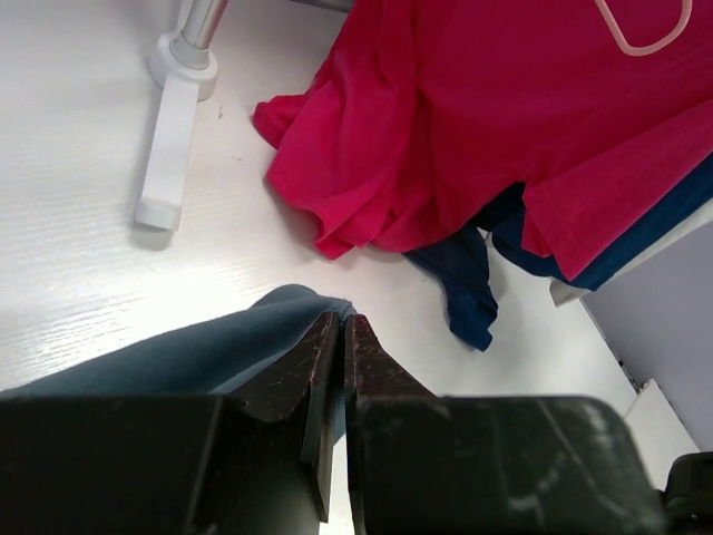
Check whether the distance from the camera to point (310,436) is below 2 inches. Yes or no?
No.
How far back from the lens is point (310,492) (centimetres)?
7.6 centimetres.
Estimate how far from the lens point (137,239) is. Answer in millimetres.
323 millimetres.
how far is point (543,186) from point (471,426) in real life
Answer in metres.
0.369 metres.
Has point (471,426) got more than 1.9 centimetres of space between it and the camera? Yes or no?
Yes.
